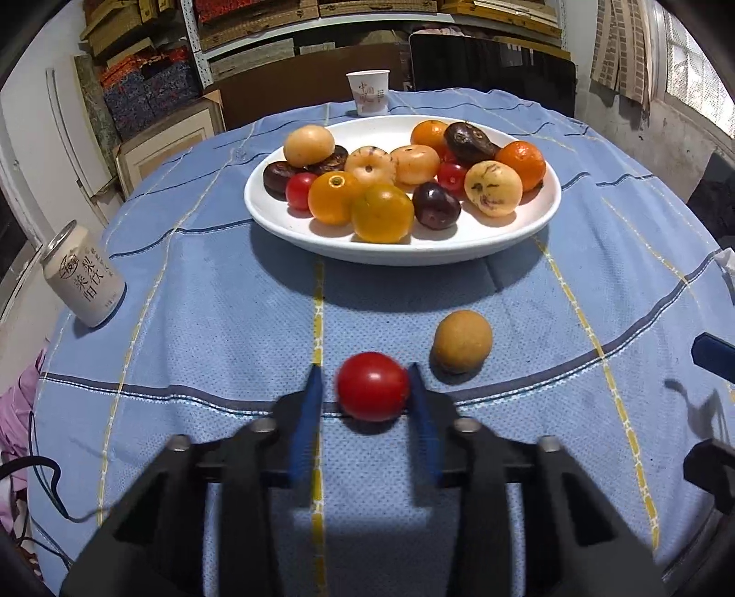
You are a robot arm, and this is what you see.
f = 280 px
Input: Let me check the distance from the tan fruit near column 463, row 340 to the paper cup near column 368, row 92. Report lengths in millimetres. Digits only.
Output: 442
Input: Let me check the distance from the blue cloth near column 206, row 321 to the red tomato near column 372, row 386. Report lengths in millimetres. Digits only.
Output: 120
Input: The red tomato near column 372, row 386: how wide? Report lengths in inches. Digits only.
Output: 1.2
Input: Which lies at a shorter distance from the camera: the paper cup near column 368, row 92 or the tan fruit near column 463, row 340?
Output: tan fruit
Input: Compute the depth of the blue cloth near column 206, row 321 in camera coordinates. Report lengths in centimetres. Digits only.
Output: 16.1
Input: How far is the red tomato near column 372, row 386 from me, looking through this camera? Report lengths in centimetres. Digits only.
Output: 10.3
